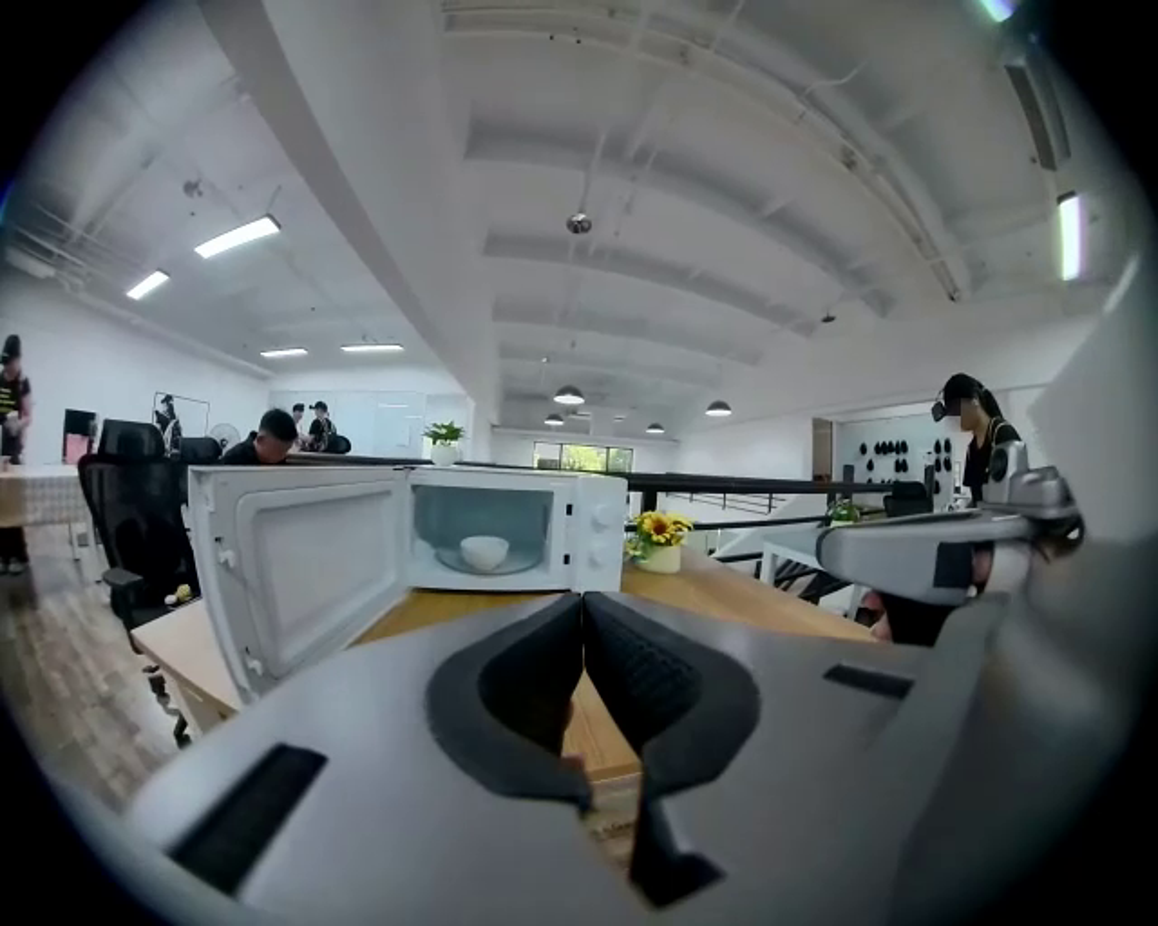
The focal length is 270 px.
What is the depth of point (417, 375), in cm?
474.9
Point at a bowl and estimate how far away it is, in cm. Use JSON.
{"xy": [485, 550], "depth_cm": 52.3}
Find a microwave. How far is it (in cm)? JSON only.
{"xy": [525, 536], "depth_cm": 74.0}
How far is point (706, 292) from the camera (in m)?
3.341
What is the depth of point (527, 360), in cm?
546.8
